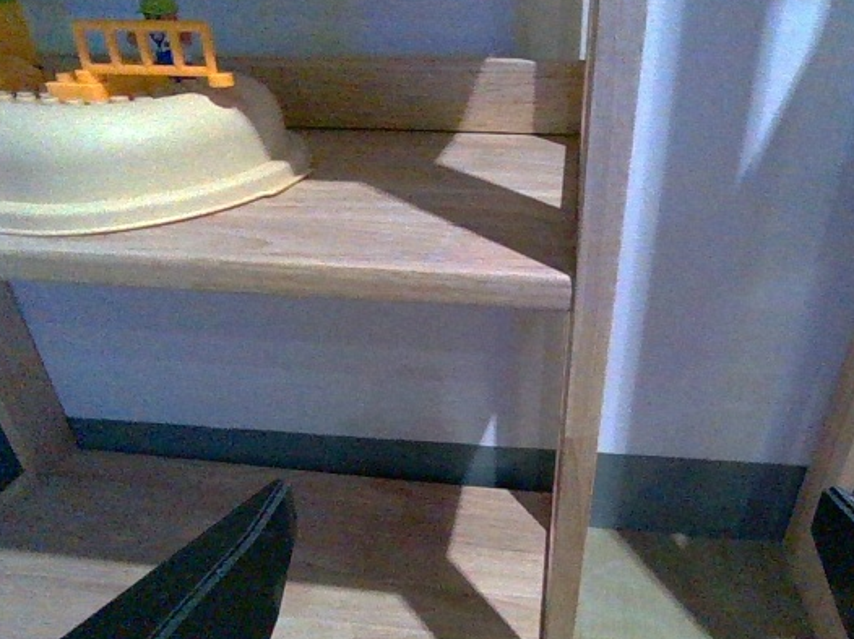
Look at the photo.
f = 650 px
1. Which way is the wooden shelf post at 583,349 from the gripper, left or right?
Right
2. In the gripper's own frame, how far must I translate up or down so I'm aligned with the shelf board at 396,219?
Down: 2.9 cm
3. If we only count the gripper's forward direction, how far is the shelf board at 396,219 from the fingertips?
25.4 cm
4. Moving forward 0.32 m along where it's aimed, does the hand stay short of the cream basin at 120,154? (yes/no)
No
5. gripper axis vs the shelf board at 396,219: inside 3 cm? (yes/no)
No
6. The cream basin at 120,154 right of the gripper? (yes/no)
No
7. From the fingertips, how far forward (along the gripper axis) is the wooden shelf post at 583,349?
17.7 cm
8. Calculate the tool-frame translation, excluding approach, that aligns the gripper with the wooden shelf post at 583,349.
Right: 3.2 cm; down: 6.5 cm
